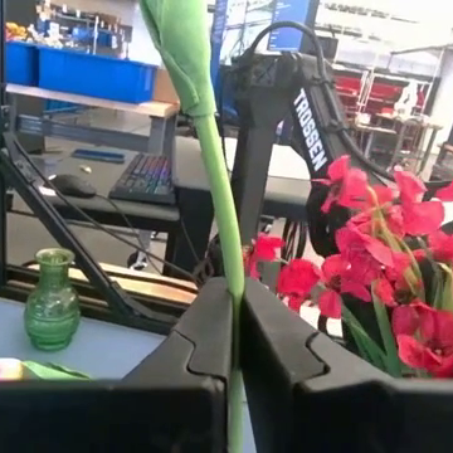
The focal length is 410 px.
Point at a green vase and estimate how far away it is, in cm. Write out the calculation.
Position in the image: (52, 307)
Opposite edges: (52, 248), (52, 350)
Size in the image = 350 - 248 = 102 px
Physical size ≈ 13.8 cm
Depth = focal length · physical size / size in the image = 410 · 13.8 / 102 = 55.5 cm
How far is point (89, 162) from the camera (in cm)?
120.6
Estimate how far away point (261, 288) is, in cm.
9.7
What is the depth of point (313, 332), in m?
0.073
